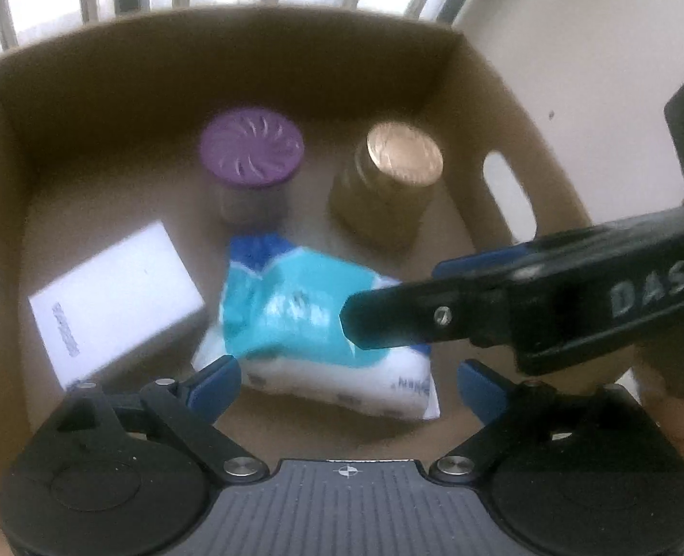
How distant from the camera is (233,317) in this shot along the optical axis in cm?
17.8

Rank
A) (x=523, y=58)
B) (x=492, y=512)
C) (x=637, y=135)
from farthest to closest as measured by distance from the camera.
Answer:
(x=523, y=58), (x=637, y=135), (x=492, y=512)

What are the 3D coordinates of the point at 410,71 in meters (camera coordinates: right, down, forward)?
(0.055, -0.171, 0.258)

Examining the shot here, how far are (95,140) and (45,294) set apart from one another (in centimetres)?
12.9

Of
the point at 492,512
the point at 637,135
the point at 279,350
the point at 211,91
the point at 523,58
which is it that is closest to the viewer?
the point at 492,512

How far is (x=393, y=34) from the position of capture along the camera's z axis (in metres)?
0.219

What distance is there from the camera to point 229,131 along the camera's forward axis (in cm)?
20.2

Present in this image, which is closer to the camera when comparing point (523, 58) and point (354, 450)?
point (354, 450)

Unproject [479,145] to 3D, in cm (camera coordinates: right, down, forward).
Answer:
(11.8, -11.5, 28.0)

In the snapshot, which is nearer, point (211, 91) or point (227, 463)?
point (227, 463)

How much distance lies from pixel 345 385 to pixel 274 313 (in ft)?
0.160

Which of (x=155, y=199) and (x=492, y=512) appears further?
(x=155, y=199)

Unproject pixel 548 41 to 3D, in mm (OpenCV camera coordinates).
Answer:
(379, -440, 474)

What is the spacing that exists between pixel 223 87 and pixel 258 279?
0.478 feet

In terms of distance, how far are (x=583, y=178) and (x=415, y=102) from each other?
1.468 feet

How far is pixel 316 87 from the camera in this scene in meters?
0.250

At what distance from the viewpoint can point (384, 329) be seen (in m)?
0.109

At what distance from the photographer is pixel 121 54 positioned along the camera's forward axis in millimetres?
159

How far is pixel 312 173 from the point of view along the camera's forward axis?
10.54 inches

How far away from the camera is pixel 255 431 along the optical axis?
0.194 m

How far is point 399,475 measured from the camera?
6.1 centimetres

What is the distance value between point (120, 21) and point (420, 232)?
0.866 ft

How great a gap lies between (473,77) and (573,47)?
0.418 meters
